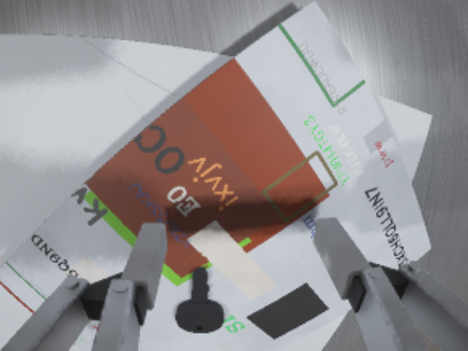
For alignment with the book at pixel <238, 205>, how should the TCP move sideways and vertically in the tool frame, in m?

0.001 to the left; 0.007 up

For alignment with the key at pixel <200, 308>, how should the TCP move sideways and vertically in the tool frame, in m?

0.017 to the left; 0.051 down

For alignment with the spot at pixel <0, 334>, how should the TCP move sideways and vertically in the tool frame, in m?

0.198 to the left; 0.138 down

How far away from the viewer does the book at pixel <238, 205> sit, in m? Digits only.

0.115

